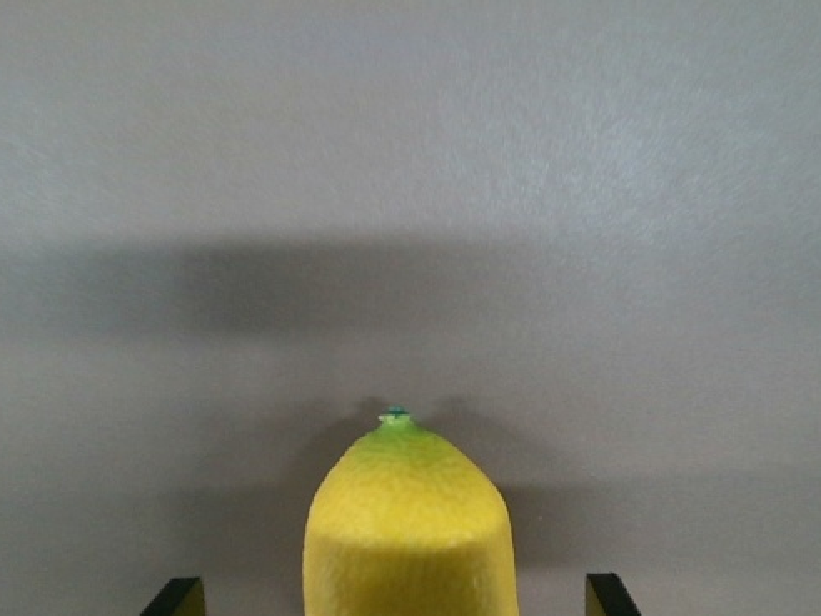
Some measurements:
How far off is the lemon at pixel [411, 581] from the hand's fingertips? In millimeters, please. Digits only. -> 17
